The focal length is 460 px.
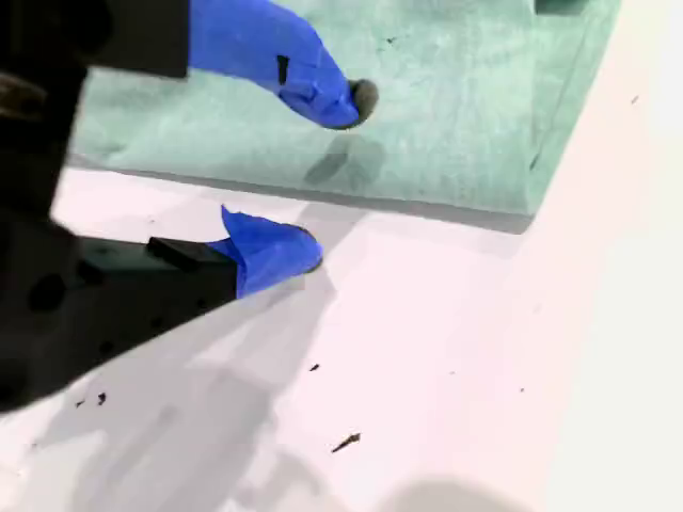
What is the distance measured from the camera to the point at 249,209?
0.574 feet

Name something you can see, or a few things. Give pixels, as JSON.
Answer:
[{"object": "fabric", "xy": [428, 117]}]
